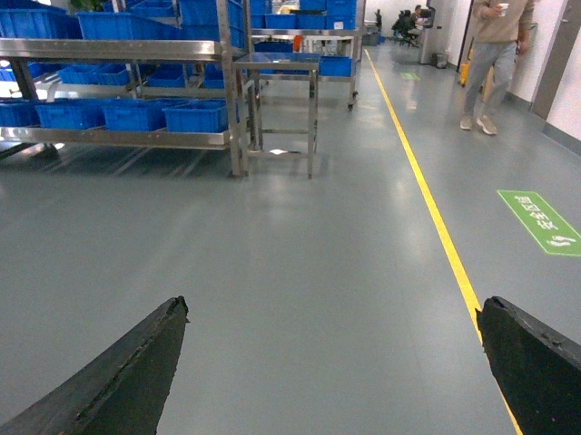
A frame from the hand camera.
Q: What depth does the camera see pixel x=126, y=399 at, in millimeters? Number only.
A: 71
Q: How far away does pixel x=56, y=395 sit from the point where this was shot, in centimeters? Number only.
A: 6.6
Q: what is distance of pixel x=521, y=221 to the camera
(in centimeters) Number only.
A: 210.6
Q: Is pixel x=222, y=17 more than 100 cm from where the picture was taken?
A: Yes.
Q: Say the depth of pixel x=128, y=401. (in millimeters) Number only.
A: 72
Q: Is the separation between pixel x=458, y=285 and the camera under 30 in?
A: No.
